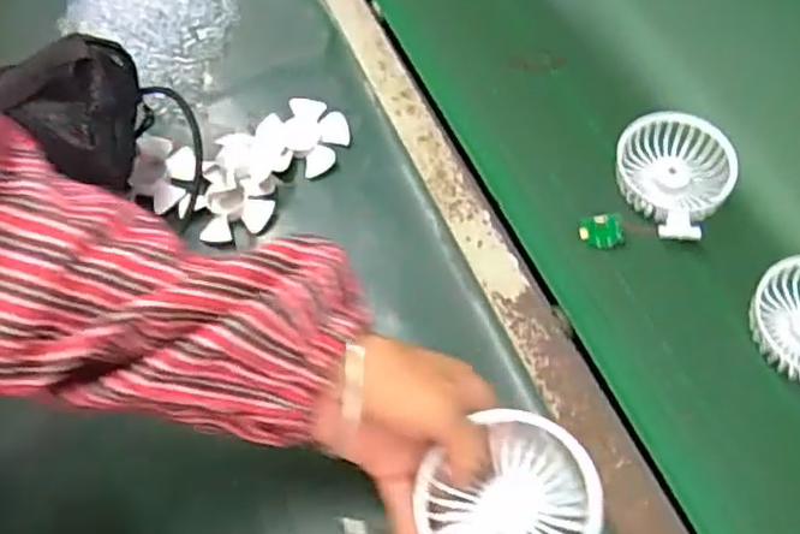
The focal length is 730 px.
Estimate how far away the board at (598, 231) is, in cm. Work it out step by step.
Opposite edges: (577, 232), (623, 232)
Actual span ≈ 3.4 cm
Apparent span = 623 - 577 = 46 px
Distance = focal length · actual span / apparent span = 730 · 3.4 / 46 = 54.0 cm
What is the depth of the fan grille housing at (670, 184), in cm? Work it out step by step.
Opposite edges: (675, 111), (675, 239)
Actual span ≈ 9.9 cm
Apparent span = 239 - 111 = 128 px
Distance = focal length · actual span / apparent span = 730 · 9.9 / 128 = 56.5 cm
